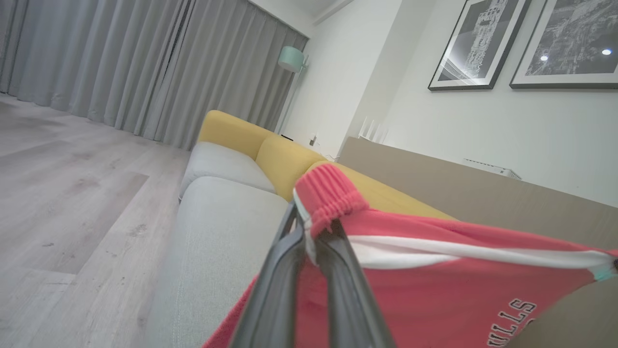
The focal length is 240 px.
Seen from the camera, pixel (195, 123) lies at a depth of 302.5 centimeters.
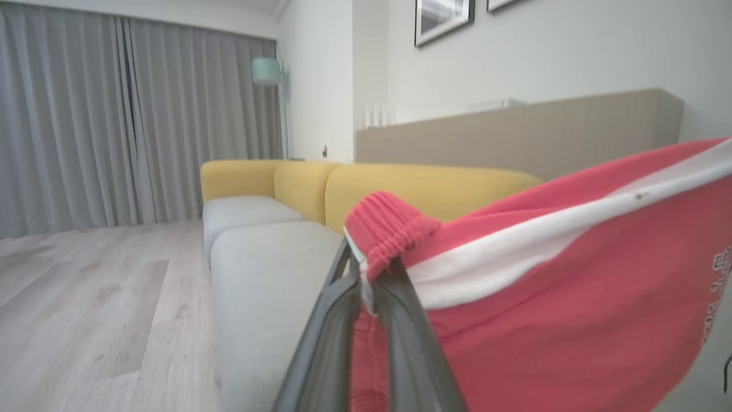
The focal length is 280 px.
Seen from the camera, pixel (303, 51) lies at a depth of 250.7 centimeters.
